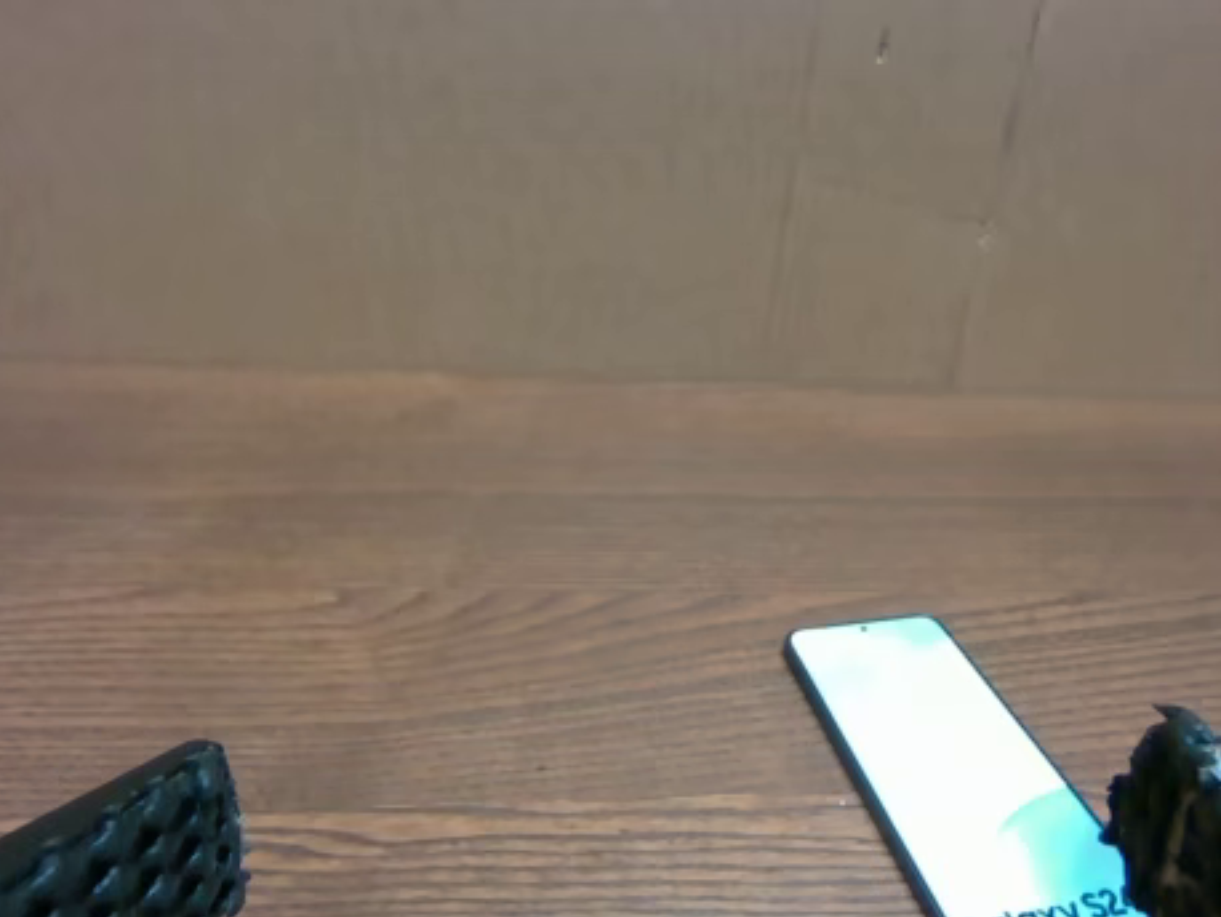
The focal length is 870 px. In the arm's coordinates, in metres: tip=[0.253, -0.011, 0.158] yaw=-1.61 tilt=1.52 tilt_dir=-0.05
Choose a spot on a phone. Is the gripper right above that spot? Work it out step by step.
Phone: pixel (990, 827)
Going straight down, the gripper lands: below the picture
Gap right in the picture ≈ 0.131 m
Gap up in the picture ≈ 0.132 m
Picture right, in the arm's axes = (cos(yaw), sin(yaw)) = (cos(-1.61), sin(-1.61)) = (-0.039, -0.999)
Picture up, in the arm's axes = (-sin(yaw), cos(yaw)) = (0.999, -0.039)
Move = gap right × picture right + gap up × picture up = 0.131 × (-0.039, -0.999) + 0.132 × (0.999, -0.039) = (0.127, -0.136) m
Target = tip + move = (0.253, -0.011) + (0.127, -0.136) = (0.380, -0.147) m
Distance to move = √(0.127² + (-0.136)²) = 0.186 m
Lined up (within 0.02 m)? 0.186 ≥ 0.02, so no
